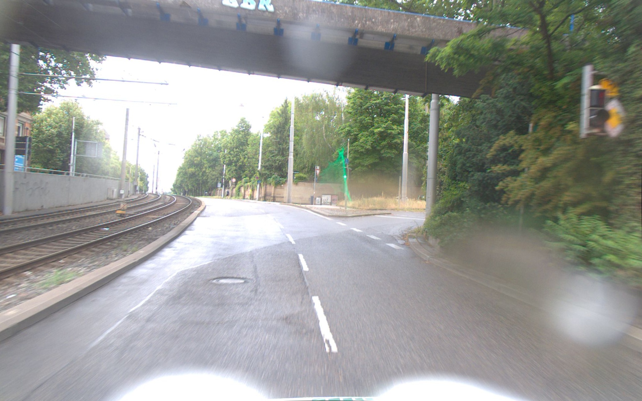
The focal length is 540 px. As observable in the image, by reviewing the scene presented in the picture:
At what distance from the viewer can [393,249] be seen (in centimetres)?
1593

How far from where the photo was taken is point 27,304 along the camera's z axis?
22.8 feet

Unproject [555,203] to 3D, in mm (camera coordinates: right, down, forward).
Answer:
(3717, 88, 8735)

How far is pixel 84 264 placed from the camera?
11.0 metres

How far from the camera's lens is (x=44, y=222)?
21.5 meters

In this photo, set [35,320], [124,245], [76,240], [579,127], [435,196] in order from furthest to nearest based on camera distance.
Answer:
[435,196] → [76,240] → [124,245] → [579,127] → [35,320]

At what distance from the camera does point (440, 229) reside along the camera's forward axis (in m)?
16.7

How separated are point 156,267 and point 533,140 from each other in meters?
7.72

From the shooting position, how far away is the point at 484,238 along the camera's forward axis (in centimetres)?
1253

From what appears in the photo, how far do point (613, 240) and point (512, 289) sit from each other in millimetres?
2086

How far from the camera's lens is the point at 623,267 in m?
6.94

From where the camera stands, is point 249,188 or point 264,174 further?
point 249,188

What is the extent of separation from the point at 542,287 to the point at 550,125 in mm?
2793

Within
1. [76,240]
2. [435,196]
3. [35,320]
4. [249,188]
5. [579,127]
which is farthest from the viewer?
[249,188]

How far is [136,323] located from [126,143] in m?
45.3

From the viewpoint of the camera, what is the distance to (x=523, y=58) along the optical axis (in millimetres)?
9947

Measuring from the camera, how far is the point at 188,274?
10493 millimetres

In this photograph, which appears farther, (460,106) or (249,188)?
(249,188)

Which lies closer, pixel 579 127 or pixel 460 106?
pixel 579 127

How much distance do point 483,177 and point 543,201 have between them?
2.74 metres

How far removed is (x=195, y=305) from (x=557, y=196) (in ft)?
20.2

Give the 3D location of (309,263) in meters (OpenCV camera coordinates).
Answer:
(-0.39, 1.47, 12.53)

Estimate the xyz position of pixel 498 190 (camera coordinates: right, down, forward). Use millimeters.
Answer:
(4081, -140, 12769)
